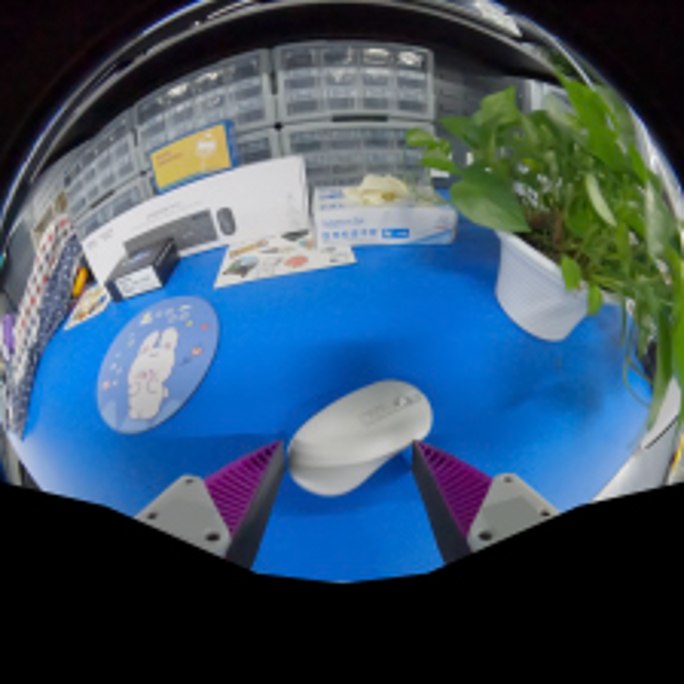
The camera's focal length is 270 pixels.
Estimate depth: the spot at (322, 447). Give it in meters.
0.177 meters
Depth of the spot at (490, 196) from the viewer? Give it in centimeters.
18.2 centimeters
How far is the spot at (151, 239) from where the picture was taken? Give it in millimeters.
384 millimeters
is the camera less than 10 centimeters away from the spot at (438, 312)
No
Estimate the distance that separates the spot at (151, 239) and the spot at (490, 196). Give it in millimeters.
541 millimeters
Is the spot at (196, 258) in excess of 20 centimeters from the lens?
Yes
